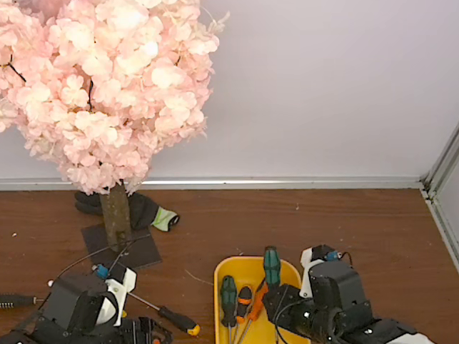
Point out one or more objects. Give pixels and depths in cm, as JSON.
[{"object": "small orange black screwdriver", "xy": [243, 300], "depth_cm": 100.2}, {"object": "pink artificial blossom tree", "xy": [99, 62], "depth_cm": 62.6}, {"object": "black green work glove", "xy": [145, 213], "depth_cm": 115.3}, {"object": "dark metal tree base plate", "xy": [142, 251], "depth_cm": 111.3}, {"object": "black screwdriver yellow cap", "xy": [195, 329], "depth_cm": 96.6}]
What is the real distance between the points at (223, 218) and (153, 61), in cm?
59.8
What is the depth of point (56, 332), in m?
0.614
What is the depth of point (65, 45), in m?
0.617
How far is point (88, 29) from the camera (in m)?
0.605
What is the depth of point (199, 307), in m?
1.012
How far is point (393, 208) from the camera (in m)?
1.202
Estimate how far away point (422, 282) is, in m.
1.057
